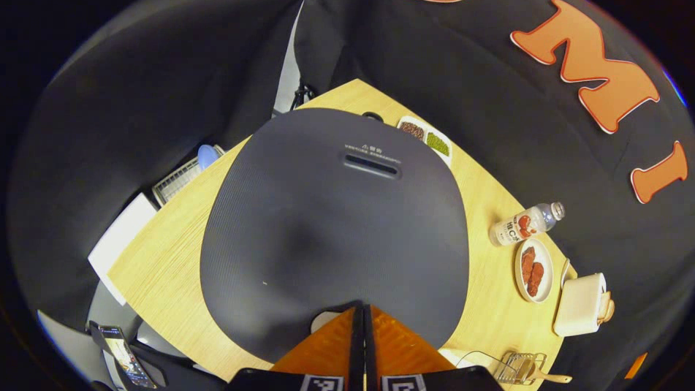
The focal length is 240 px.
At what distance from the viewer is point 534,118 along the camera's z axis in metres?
0.373

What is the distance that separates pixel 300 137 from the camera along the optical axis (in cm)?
17.6

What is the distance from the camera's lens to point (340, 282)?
135 mm

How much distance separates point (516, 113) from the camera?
0.399m

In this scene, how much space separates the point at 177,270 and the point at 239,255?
241mm

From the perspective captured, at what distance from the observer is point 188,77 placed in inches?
19.87

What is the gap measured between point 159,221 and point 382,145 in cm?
35.4

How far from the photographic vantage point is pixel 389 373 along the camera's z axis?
0.063 m

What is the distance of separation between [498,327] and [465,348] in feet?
0.480

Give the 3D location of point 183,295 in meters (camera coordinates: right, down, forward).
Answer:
(-0.234, 0.151, 0.238)

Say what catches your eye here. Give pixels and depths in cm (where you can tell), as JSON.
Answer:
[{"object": "divided white dish", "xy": [427, 132], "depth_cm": 56.5}, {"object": "white toaster", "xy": [579, 305]}, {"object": "rice cooker", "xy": [335, 224], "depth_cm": 15.1}, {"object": "small clear bottle", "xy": [526, 223]}, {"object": "light wooden table", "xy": [166, 268], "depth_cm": 25.0}]

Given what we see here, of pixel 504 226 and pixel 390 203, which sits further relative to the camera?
pixel 504 226

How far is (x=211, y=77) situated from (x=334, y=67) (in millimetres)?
486

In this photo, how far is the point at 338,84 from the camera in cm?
86.0

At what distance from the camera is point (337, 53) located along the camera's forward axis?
2.474 ft

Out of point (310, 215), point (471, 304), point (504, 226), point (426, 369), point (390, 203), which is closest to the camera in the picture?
point (426, 369)

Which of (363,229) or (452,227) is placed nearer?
(363,229)

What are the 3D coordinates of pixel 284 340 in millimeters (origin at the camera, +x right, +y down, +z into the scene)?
(-38, 95, 108)
